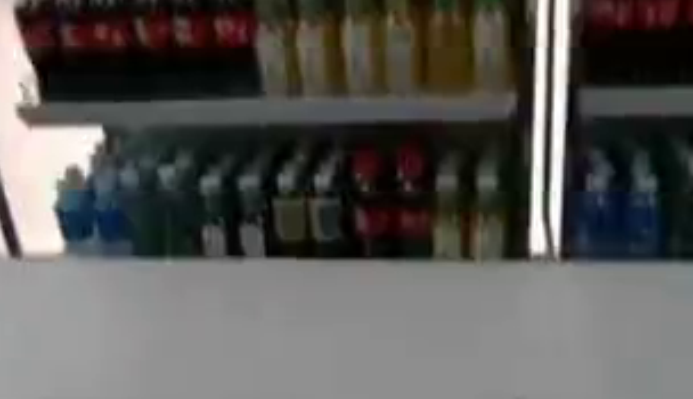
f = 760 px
From where this photo was taken, how far away is the spot at pixel <217, 96>? [metres] A rough figure will do. Just the number.
1.3

Of the spot at pixel <491, 92> and the spot at pixel <30, 270>, which has the smaller depth?
spot at pixel <30, 270>

how far apart the spot at pixel <217, 96> and the spot at pixel <589, 306>
[metres] A rough figure will do. Just the number.
1.0

